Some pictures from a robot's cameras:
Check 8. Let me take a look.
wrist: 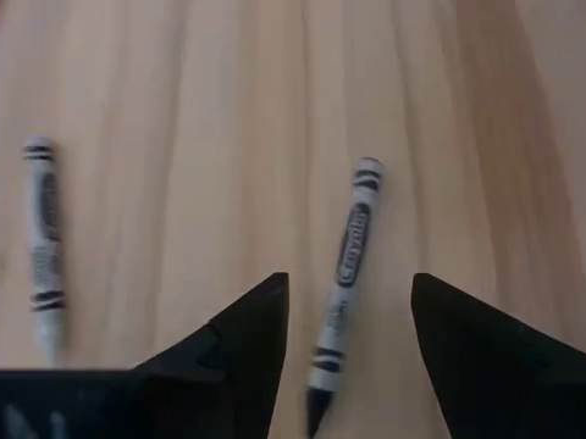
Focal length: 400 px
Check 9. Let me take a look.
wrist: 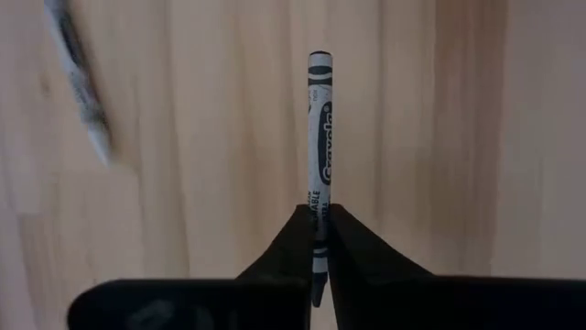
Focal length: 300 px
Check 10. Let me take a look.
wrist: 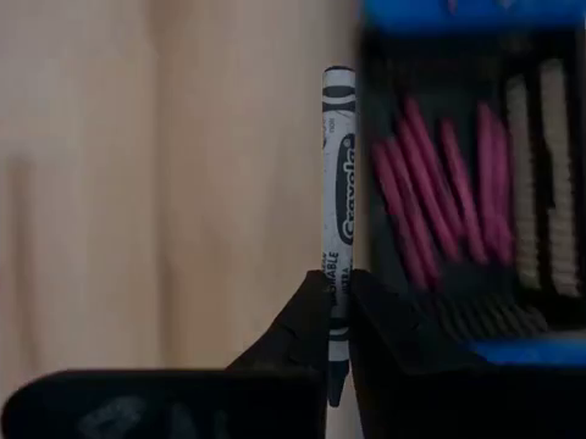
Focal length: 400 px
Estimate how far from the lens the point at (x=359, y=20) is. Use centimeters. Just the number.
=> 23.3
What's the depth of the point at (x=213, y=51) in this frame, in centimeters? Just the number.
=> 23.0
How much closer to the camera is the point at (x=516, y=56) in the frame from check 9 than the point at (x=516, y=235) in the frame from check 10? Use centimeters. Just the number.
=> 11.0
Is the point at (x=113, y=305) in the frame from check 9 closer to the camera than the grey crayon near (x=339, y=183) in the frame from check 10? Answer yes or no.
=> Yes.
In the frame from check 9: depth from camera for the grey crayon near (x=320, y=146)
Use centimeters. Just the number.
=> 9.7
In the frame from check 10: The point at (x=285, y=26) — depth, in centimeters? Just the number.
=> 23.1
